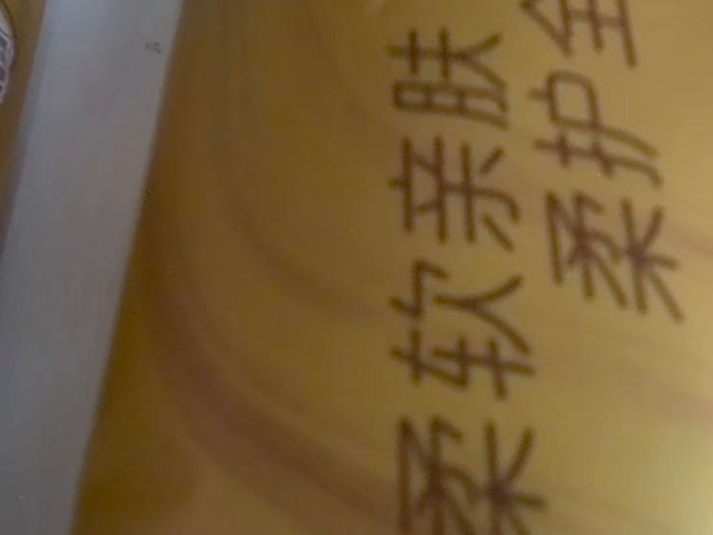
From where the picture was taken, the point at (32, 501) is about fourteen centimetres away.
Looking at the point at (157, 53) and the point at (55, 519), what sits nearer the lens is the point at (55, 519).
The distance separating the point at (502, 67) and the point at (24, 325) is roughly thirteen centimetres.
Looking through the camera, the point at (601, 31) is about six centimetres away.
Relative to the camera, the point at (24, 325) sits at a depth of fifteen centimetres.
